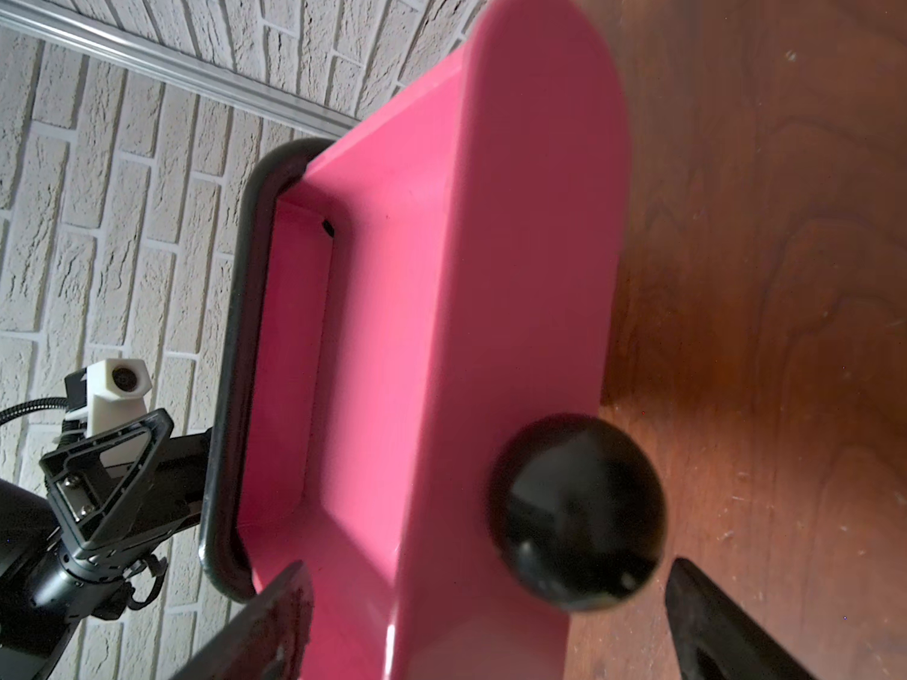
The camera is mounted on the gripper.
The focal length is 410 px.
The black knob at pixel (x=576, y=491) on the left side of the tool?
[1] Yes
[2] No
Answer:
2
